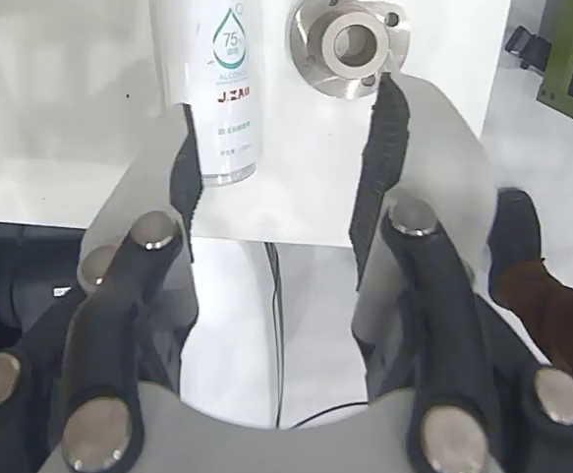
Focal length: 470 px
[request] So how far away from us is the spray bottle seen at (208, 37) in this picture? [millimetres] Just the number.
[reply] 177
[request] What's the depth of the round metal flange seen at (348, 37) in this frame? [millimetres] Just the number.
[reply] 201
[request] Please determine how far apart the point at (431, 47) and the round metal flange seen at (348, 37) are. [millimetres] Just the number.
[reply] 45
[request] Is the camera more than 90 millimeters away from the point at (431, 47)?
[reply] yes
[request] How much larger is the depth of the point at (536, 173) than that of the point at (313, 194)? [millimetres] Just the number.
[reply] 672
